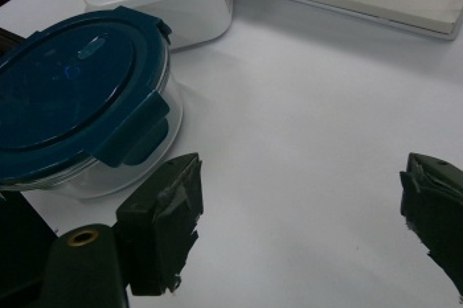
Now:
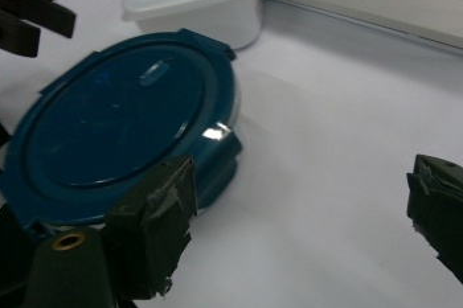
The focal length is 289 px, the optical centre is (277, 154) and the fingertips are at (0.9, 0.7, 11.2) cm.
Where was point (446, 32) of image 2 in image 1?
[415, 14]
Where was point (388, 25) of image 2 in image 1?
[358, 9]
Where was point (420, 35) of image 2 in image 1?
[389, 18]
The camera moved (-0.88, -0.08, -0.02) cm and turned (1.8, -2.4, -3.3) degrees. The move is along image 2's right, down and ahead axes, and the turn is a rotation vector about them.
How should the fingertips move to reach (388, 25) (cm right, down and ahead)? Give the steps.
Match in image 1: (358, 9)
Lens distortion: small
With the camera's turn undone = (358, 9) rotated by (-1.8, 2.4, 3.3) degrees = (378, 24)
Shift in x = 378 − 388 = -10 px
Pixels from centre = 378 − 277 = 101 px
Depth = (focal length × move right − pixels from centre × move ahead) ÷ shift = (289 × (-0.88) − 101 × (-0.02)) ÷ (-10) = (-254.32 − (-2.02)) ÷ (-10) = -252.3 ÷ (-10) = 25.2 cm
Right of the camera = (x − centre x) × depth ÷ focal length = (388 − 277) × 25.2 ÷ 289 = 9.7 cm
Down from the camera = (y − centre y) × depth ÷ focal length = (25 − 154) × 25.2 ÷ 289 = -11.2 cm
Offset = (right, down, depth) − fingertips = (9.7, -11.2, 25.2) − (0.9, 0.7, 11.2) = (8.8, -11.9, 14.0) cm
Is that point where the fingertips would close? no
